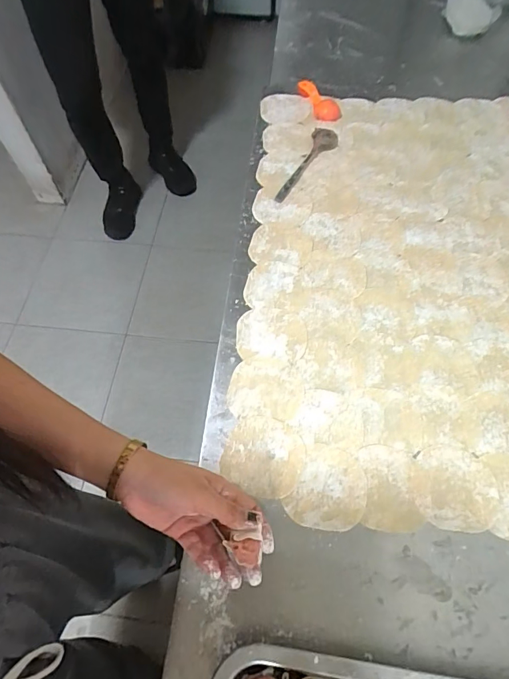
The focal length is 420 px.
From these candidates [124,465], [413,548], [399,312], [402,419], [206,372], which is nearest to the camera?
[124,465]

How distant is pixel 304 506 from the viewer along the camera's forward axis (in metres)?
0.41

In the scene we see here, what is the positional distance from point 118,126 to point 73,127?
0.29 meters

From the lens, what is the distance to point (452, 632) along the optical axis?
367 millimetres

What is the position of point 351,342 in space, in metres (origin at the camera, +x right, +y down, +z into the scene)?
(0.117, 0.003, 0.501)

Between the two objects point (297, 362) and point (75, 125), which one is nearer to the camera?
point (297, 362)

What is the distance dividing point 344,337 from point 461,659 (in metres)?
0.32

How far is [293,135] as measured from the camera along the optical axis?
0.66 meters

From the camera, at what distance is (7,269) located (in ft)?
5.60

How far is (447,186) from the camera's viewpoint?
608 millimetres

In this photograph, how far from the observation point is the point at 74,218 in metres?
1.70

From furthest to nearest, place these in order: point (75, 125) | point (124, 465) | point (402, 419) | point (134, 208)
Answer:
1. point (134, 208)
2. point (75, 125)
3. point (402, 419)
4. point (124, 465)

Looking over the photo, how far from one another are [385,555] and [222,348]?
0.902ft

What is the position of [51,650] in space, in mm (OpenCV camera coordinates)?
(-162, 248, 333)

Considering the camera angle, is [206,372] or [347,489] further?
[206,372]

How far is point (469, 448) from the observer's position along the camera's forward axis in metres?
0.44

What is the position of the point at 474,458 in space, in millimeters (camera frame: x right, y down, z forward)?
(228, 124, 432)

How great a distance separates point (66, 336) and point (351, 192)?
1168 millimetres

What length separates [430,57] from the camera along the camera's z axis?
0.72 metres

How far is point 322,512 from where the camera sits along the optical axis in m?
0.41

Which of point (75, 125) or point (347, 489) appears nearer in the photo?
point (347, 489)

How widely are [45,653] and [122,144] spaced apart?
1761 millimetres

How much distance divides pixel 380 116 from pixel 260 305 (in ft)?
1.30
